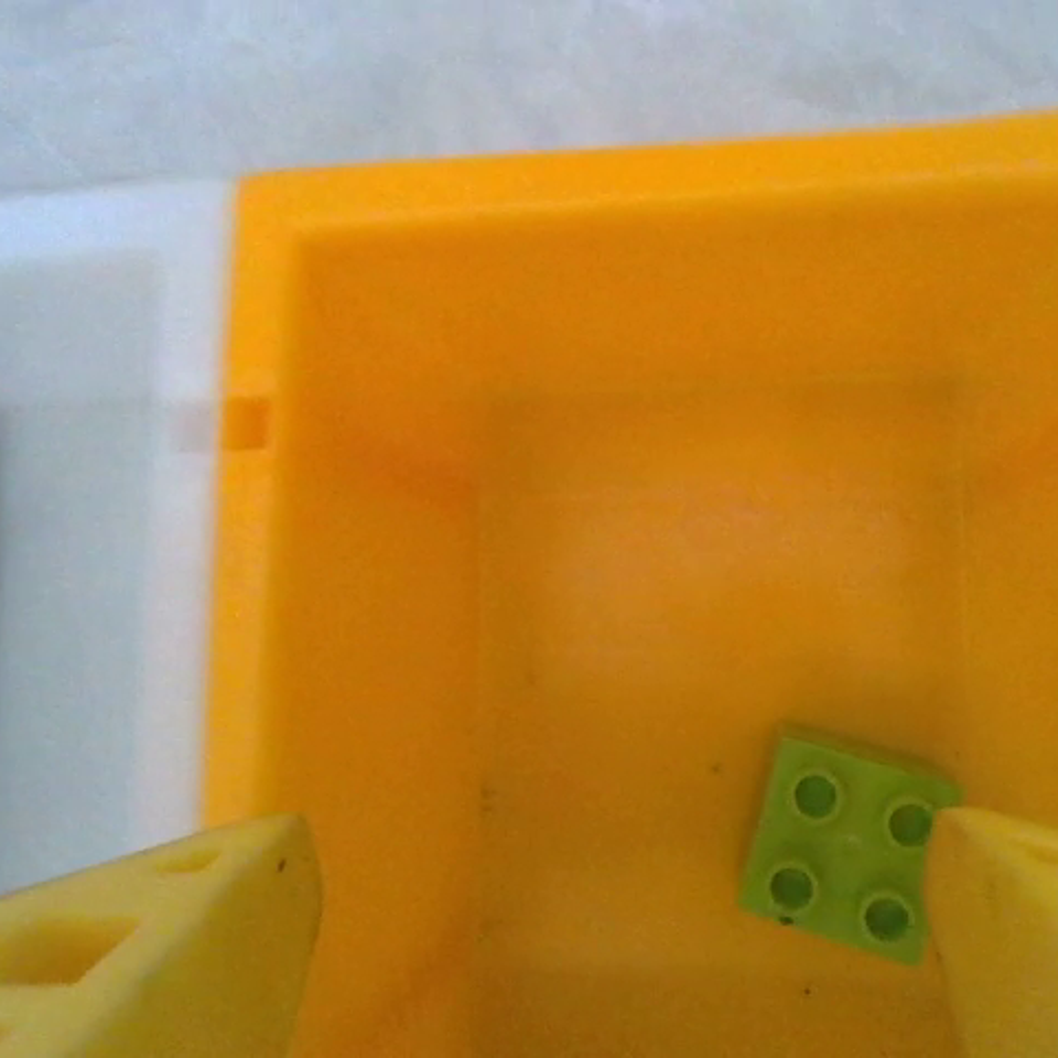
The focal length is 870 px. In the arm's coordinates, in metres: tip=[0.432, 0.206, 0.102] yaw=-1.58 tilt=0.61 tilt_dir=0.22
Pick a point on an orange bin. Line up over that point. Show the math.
Orange bin: at (351, 552)
Spot straight below the gripper: (680, 763)
Gap right in the picture: about -0.042 m
Gap up in the picture: about 0.037 m
Picture right, in the arm's axes = (cos(yaw), sin(yaw)) = (cos(-1.58), sin(-1.58)) = (-0.009, -1.000)
Picture up, in the arm's axes = (-sin(yaw), cos(yaw)) = (1.000, -0.009)
Move = gap right * picture right + gap up * picture up = -0.042 * (-0.009, -1.000) + 0.037 * (1.000, -0.009) = (0.037, 0.042) m
Target = tip + move = (0.432, 0.206) + (0.037, 0.042) = (0.469, 0.248) m
Distance to move = sqrt(0.037^2 + 0.042^2) = 0.056 m
Lined up before moving (within 0.02 m)? 0.056 >= 0.02, so no
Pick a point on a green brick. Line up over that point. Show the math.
Green brick: at (845, 847)
Spot straight below the gripper: (680, 763)
Gap right in the picture: about 0.030 m
Gap up in the picture: about -0.012 m
Picture right, in the arm's axes = (cos(yaw), sin(yaw)) = (cos(-1.58), sin(-1.58)) = (-0.009, -1.000)
Picture up, in the arm's axes = (-sin(yaw), cos(yaw)) = (1.000, -0.009)
Move = gap right * picture right + gap up * picture up = 0.030 * (-0.009, -1.000) + (-0.012) * (1.000, -0.009) = (-0.012, -0.030) m
Target = tip + move = (0.432, 0.206) + (-0.012, -0.030) = (0.420, 0.176) m
Distance to move = sqrt((-0.012)^2 + (-0.030)^2) = 0.032 m
Lined up before moving (within 0.02 m)? 0.032 >= 0.02, so no
